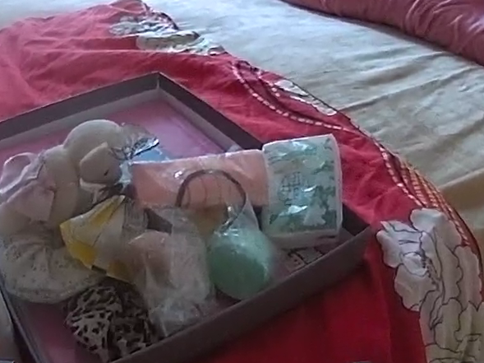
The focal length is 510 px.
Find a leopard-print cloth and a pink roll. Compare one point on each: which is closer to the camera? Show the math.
Leopard-print cloth: at (109, 318), depth ≈ 27.7 cm
Pink roll: at (208, 174), depth ≈ 32.4 cm
Compare the depths: 27.7 < 32.4
Closer to the camera: leopard-print cloth
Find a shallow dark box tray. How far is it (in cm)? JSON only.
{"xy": [202, 339], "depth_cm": 28.2}
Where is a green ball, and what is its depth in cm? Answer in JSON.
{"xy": [241, 260], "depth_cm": 28.9}
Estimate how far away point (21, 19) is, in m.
0.822
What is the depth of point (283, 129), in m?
0.461
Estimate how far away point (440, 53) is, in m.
0.626
